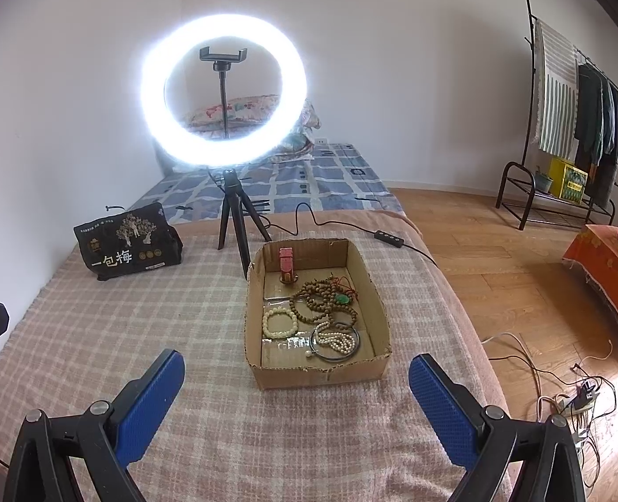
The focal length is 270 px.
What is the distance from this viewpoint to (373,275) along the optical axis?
0.49 metres

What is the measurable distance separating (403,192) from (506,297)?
1.05 meters

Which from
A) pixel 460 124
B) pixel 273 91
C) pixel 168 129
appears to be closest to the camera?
pixel 168 129

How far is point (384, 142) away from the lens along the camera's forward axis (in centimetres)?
165.9

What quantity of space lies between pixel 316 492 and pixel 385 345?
7.54 inches

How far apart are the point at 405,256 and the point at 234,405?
42.8 centimetres

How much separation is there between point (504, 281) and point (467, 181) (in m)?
1.10

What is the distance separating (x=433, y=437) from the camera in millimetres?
237

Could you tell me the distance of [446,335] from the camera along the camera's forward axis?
365 mm

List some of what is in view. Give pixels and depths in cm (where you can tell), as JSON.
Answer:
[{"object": "white pearl strand", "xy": [338, 341]}, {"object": "shallow brown cardboard tray", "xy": [380, 314], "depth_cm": 34.2}, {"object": "red-strapped wristwatch", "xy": [287, 264], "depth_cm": 44.0}, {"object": "small green pendant", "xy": [343, 299], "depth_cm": 42.7}, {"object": "pink-and-cream checked blanket", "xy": [159, 319], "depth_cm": 40.6}, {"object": "cream bead bracelet", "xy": [279, 322]}]

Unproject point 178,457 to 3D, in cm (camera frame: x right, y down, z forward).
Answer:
(-14.9, 23.7, 21.9)

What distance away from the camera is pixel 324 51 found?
4.318ft

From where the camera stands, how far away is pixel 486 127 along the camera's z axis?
4.988 feet

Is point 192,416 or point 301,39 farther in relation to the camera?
point 301,39

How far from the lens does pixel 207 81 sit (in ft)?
4.44

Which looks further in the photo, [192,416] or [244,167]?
[244,167]

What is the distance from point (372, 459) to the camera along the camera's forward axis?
0.22 metres

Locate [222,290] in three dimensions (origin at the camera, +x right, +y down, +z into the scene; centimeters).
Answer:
(-15.6, 7.0, 46.9)
